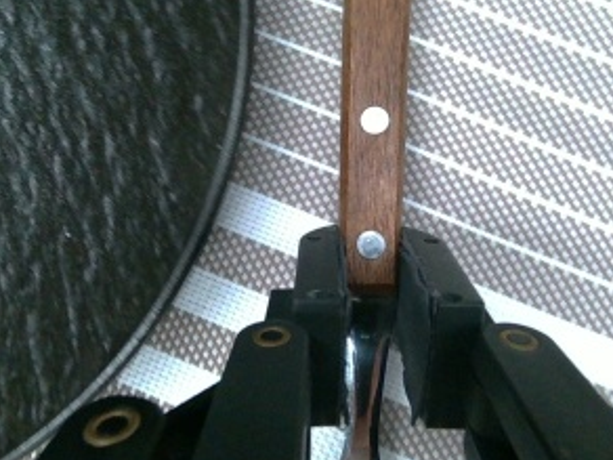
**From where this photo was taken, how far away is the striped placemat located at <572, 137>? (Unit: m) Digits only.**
0.109

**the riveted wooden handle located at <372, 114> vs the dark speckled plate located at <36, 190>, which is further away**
dark speckled plate

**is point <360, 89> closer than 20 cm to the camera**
Yes

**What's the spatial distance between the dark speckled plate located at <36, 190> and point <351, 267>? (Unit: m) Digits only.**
0.074

